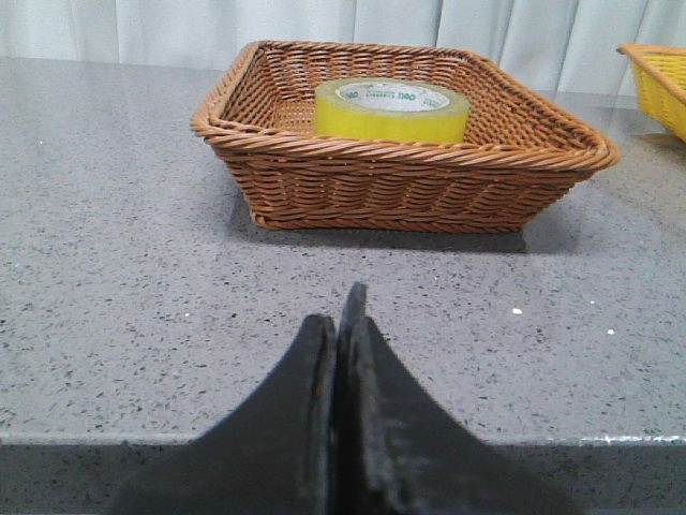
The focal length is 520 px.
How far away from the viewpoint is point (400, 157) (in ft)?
0.879

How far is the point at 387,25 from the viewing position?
0.718 metres

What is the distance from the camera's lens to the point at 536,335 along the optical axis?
0.806ft

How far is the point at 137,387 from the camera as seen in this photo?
20.0cm

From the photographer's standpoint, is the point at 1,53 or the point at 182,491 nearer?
the point at 182,491

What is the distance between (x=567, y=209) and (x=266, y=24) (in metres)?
0.504

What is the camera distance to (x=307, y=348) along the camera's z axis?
0.102m

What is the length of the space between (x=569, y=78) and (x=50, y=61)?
0.724 meters

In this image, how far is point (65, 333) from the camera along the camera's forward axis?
22.5 centimetres

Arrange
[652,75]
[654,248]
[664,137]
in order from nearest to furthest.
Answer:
[654,248], [652,75], [664,137]

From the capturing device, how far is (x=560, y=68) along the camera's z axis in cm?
77.0

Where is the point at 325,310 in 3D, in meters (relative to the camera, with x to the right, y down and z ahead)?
(-0.009, 0.037, 0.251)

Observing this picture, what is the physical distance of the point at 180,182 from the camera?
0.375 metres

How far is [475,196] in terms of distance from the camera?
0.981 ft

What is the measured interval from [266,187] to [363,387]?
0.216m

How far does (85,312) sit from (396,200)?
6.63 inches

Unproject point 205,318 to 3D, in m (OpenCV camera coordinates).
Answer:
(-0.063, 0.038, 0.240)

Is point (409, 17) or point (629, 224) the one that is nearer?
point (629, 224)

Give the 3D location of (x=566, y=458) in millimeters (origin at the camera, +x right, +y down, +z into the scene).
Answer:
(81, 82, 193)

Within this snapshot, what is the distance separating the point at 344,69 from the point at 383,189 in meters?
0.311

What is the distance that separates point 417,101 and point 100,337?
28.6 centimetres

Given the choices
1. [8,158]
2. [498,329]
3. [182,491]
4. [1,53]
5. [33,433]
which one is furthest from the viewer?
[1,53]

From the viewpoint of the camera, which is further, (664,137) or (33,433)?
(664,137)
